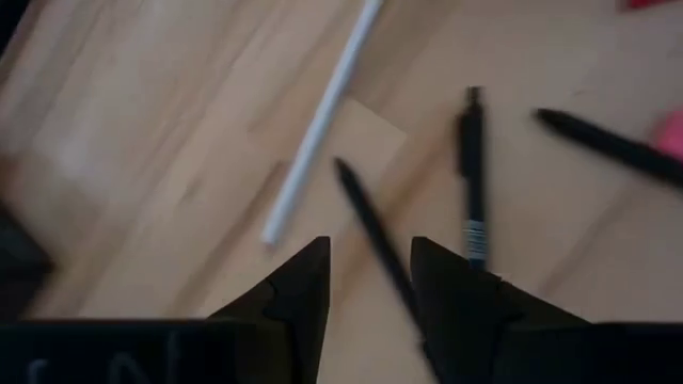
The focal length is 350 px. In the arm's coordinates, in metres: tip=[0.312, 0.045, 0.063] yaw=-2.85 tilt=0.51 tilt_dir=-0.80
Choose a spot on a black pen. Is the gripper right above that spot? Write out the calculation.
Black pen: pixel (368, 223)
Going straight down, the gripper lands at: (398, 245)
Gap right in the image ≈ -0.015 m
Gap up in the image ≈ 0.011 m
Image right, in the arm's axes = (cos(yaw), sin(yaw)) = (cos(-2.85), sin(-2.85)) = (-0.958, -0.287)
Image up, in the arm's axes = (-sin(yaw), cos(yaw)) = (0.287, -0.958)
Move = gap right * image right + gap up * image up = -0.015 * (-0.958, -0.287) + 0.011 * (0.287, -0.958) = (0.018, -0.006) m
Target = tip + move = (0.312, 0.045) + (0.018, -0.006) = (0.330, 0.039) m
Length of the move = sqrt(0.018^2 + (-0.006)^2) = 0.019 m
Lined up (within 0.02 m)? 0.019 < 0.02, so yes
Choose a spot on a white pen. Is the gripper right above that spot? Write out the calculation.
White pen: pixel (320, 122)
Going straight down, the gripper lands at: (398, 245)
Gap right in the image ≈ -0.040 m
Gap up in the image ≈ 0.065 m
Image right, in the arm's axes = (cos(yaw), sin(yaw)) = (cos(-2.85), sin(-2.85)) = (-0.958, -0.287)
Image up, in the arm's axes = (-sin(yaw), cos(yaw)) = (0.287, -0.958)
Move = gap right * image right + gap up * image up = -0.040 * (-0.958, -0.287) + 0.065 * (0.287, -0.958) = (0.057, -0.051) m
Target = tip + move = (0.312, 0.045) + (0.057, -0.051) = (0.369, -0.006) m
Length of the move = sqrt(0.057^2 + (-0.051)^2) = 0.076 m
Lined up (within 0.02 m)? 0.076 >= 0.02, so no
